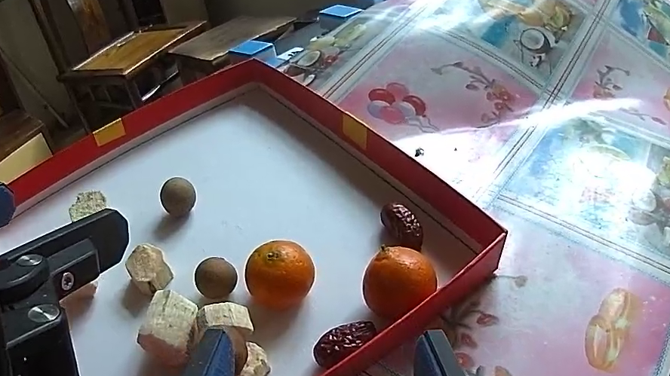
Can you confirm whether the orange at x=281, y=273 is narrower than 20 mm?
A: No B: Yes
A: No
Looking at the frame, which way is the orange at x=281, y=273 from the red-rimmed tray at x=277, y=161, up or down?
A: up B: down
B: down
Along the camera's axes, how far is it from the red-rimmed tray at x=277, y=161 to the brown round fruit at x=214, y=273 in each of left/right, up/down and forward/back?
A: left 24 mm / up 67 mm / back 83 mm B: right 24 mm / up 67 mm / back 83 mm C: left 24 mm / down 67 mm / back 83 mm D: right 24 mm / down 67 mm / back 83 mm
C: left 24 mm / down 67 mm / back 83 mm
